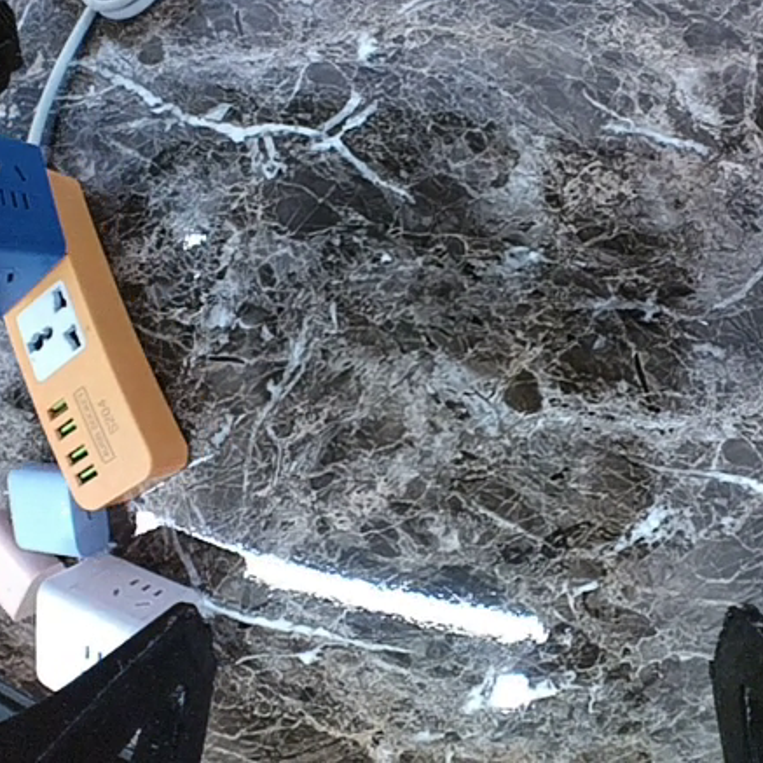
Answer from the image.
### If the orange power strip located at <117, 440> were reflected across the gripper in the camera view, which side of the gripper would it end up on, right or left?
right

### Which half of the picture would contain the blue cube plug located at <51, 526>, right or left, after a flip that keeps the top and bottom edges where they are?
right

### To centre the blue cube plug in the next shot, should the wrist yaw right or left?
left

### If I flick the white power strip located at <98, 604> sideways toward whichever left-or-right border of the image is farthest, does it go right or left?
right

